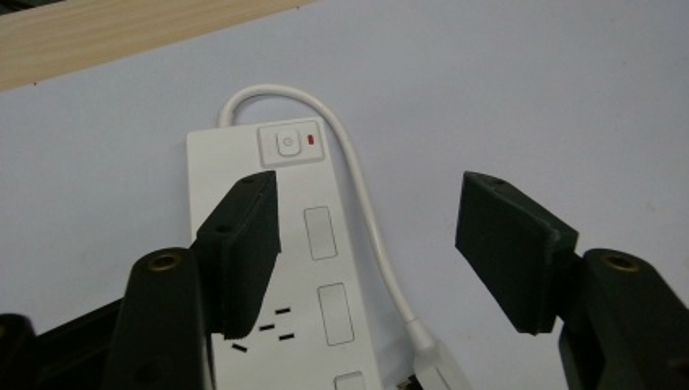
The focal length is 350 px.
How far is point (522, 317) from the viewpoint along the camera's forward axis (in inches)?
3.28

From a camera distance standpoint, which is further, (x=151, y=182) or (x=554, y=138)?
(x=554, y=138)

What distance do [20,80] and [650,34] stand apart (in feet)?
1.750

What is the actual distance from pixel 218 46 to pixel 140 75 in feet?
0.198

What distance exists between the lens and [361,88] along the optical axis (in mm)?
269

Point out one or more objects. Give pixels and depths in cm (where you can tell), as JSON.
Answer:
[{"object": "white cable", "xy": [368, 208]}, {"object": "strip", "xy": [325, 268], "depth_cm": 19.2}, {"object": "red light", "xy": [311, 140], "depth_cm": 22.0}]

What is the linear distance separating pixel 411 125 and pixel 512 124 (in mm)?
80

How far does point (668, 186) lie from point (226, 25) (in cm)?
36.9

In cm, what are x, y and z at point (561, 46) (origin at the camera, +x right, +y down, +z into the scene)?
(19.1, -13.1, 30.8)

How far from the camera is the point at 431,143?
0.843ft

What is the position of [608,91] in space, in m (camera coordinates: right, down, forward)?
(0.222, -0.087, 0.294)

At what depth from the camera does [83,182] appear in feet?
0.725

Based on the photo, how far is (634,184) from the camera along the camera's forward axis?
0.859 feet

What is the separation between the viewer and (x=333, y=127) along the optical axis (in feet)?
0.817

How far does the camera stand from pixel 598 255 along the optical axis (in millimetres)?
73

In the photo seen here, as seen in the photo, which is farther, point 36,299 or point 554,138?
point 554,138

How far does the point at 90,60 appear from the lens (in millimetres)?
274
